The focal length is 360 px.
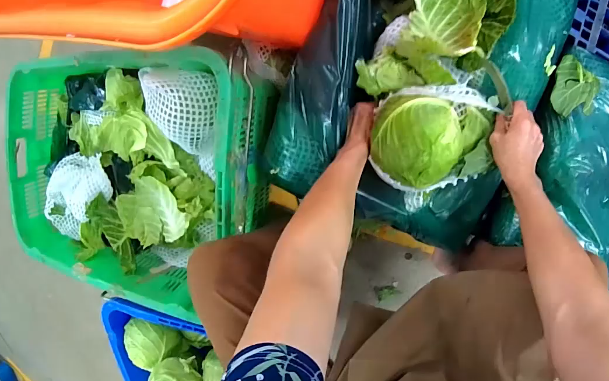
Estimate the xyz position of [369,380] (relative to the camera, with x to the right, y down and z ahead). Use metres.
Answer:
(0.076, 0.257, 0.433)

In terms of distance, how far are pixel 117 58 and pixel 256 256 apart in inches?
17.50

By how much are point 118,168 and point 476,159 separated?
2.233ft

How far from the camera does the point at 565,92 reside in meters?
0.452

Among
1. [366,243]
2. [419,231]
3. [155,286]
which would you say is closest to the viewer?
[419,231]

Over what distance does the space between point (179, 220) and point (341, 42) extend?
46.9 centimetres

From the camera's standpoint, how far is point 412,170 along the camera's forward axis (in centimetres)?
45.9

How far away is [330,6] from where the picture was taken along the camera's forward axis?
506mm

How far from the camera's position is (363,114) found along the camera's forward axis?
0.550 m

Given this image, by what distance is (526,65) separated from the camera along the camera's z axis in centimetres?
44.3

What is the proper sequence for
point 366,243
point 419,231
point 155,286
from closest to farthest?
point 419,231, point 155,286, point 366,243

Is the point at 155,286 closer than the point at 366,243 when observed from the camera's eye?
Yes

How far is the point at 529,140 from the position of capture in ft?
1.350

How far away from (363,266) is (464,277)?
1.354ft

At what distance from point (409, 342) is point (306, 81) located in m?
0.420

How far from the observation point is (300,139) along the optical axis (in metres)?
0.562

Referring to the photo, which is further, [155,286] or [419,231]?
[155,286]

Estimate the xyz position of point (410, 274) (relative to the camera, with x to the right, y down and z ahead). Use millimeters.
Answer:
(266, 217, 878)

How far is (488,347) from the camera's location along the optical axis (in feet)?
1.326

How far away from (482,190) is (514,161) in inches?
4.32

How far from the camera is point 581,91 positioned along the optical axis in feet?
1.438

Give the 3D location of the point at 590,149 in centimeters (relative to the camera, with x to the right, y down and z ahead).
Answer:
(45.6, -6.9, 44.3)
